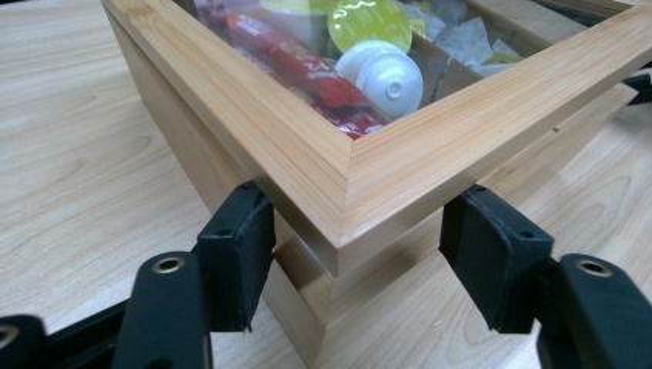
1. Depth to the spot at (335, 142), please. I need it in centimeters. Leave out the unit.
8.1
2. depth check: the spot at (82, 84) beyond the spot at (319, 169)? (Y/N)
Y.
3. What distance separates the spot at (506, 232) from the camera? I need it in centimeters. Leave out the unit.
6.9
4. How far away does the spot at (56, 45) sit from the point where this was shot? I need it in centimeters. Leave out the unit.
28.4
